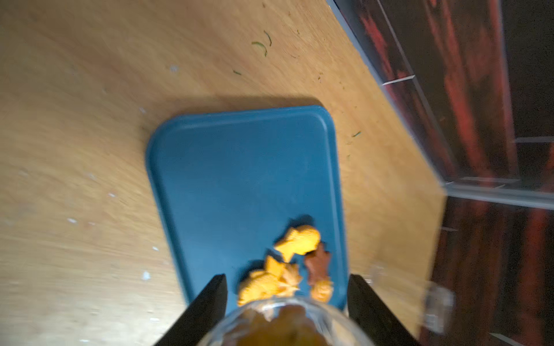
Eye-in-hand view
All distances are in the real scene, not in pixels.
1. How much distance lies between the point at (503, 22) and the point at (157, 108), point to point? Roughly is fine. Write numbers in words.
Sixteen inches
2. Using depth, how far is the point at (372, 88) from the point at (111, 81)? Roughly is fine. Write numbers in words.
Fourteen inches
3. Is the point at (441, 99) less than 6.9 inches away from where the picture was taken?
No
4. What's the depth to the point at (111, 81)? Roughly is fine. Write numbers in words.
Six inches
